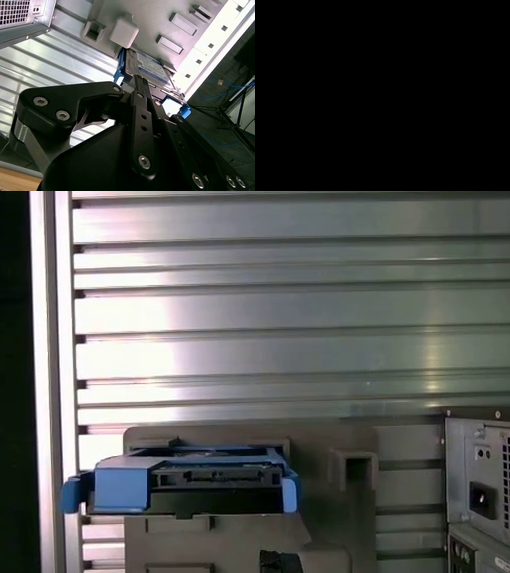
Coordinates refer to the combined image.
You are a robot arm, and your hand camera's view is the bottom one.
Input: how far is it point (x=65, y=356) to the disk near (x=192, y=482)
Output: 221 millimetres.
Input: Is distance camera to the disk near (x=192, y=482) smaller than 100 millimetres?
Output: No.
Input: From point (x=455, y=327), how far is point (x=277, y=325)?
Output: 158 millimetres.
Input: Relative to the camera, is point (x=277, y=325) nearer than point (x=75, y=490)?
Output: No.
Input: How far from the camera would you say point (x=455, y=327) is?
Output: 368 millimetres.
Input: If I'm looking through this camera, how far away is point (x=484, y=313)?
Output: 369 millimetres.
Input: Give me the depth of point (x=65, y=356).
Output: 363 millimetres.
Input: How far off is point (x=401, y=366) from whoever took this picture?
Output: 366 millimetres.
